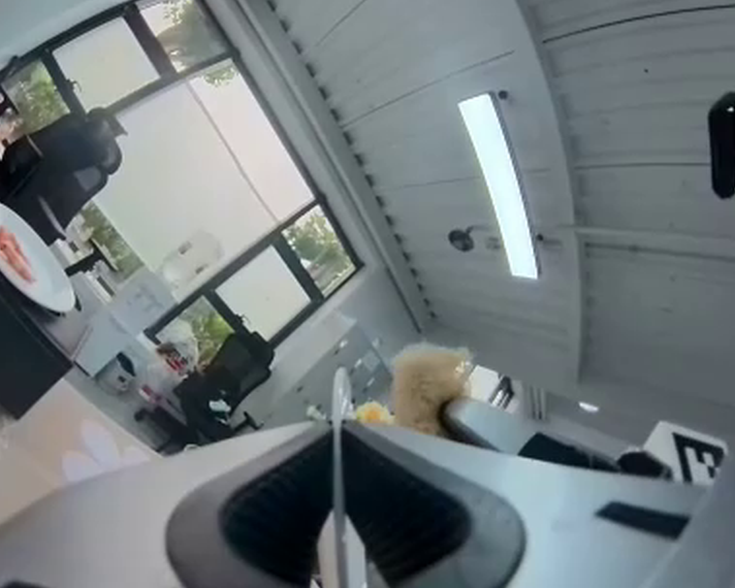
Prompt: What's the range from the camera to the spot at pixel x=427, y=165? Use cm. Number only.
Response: 225.0

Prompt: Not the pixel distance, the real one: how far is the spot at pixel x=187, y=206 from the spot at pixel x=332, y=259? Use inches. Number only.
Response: 62.7

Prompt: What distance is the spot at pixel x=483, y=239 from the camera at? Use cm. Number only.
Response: 240.0

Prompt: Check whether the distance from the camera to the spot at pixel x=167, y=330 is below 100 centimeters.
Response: no

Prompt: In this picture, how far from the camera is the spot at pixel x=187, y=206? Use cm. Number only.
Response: 221.4

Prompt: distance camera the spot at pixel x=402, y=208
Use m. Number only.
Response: 2.819

